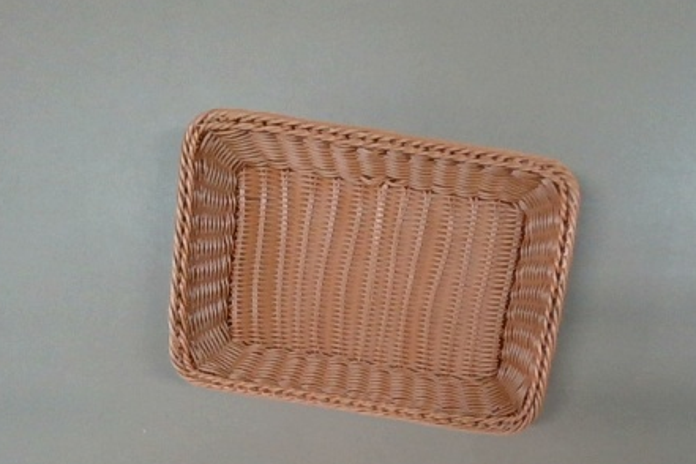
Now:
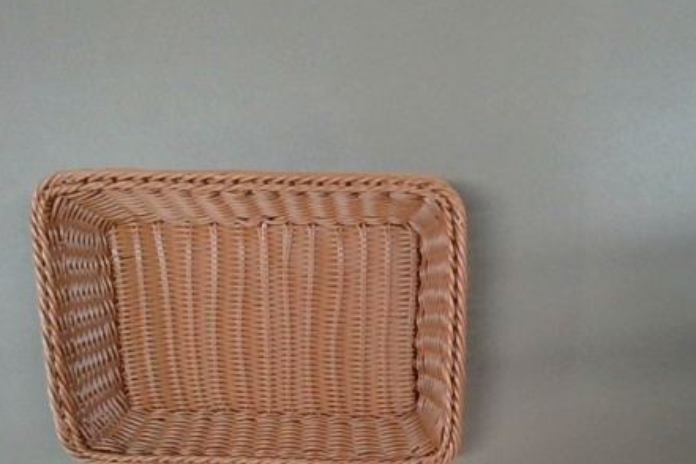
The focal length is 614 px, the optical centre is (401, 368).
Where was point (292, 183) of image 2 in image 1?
[427, 149]
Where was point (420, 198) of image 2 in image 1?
[539, 178]
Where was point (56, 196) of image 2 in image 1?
[207, 131]
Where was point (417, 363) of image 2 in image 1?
[505, 333]
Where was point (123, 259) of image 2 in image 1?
[249, 200]
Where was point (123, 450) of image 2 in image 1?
[226, 375]
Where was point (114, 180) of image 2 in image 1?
[264, 124]
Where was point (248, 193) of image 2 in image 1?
[383, 152]
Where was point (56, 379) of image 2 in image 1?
[177, 299]
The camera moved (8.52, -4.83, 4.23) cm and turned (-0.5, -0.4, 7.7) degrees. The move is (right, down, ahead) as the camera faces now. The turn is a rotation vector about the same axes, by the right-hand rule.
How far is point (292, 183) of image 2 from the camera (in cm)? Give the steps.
In image 1: (427, 149)
Lens distortion: small
With the camera's turn undone = (427, 149) rotated by (0.5, 0.4, -7.7) degrees = (401, 141)
Parallax in x = 401 - 292 = 109 px
Pixels from centre = 401 - 401 = 0 px
Depth = (focal length × move right - pixels from centre × move ahead) / parallax = (614 × 8.52 - 0 × 4.23) / 109 = (5231.28 - 0) / 109 = 5231.28 / 109 = 48.0 cm
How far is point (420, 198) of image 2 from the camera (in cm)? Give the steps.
In image 1: (539, 178)
Lens distortion: small
With the camera's turn undone = (539, 178) rotated by (0.5, 0.4, -7.7) degrees = (517, 155)
Parallax in x = 517 - 420 = 97 px
Pixels from centre = 517 - 401 = 116 px
Depth = (focal length × move right - pixels from centre × move ahead) / parallax = (614 × 8.52 - 116 × 4.23) / 97 = (5231.28 - 490.68) / 97 = 4740.6 / 97 = 48.9 cm
